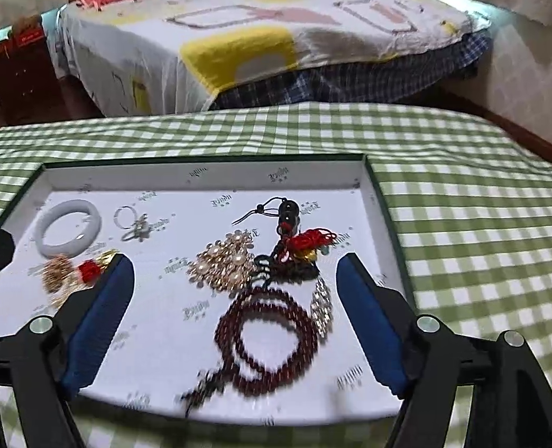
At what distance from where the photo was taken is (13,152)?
35.9cm

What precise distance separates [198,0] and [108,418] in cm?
117.9

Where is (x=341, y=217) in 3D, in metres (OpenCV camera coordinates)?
(0.055, -0.005, 0.270)

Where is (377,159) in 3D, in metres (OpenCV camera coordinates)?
(0.106, -0.064, 0.323)

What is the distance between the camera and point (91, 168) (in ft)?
0.924

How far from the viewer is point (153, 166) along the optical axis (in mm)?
281

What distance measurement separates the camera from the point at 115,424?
152mm

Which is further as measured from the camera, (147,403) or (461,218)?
(461,218)

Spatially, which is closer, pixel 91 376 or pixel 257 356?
pixel 91 376

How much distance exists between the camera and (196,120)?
42.2cm

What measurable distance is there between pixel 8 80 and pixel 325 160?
213.6cm

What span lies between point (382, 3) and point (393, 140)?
2.696 ft

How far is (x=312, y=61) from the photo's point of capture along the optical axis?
569mm

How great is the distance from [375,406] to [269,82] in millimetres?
527

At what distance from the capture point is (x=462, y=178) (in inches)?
11.77

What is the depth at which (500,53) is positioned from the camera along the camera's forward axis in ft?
3.619

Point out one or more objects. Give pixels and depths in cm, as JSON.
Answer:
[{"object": "white tray", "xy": [374, 194], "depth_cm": 25.4}]

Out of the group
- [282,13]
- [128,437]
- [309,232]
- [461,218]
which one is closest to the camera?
[128,437]
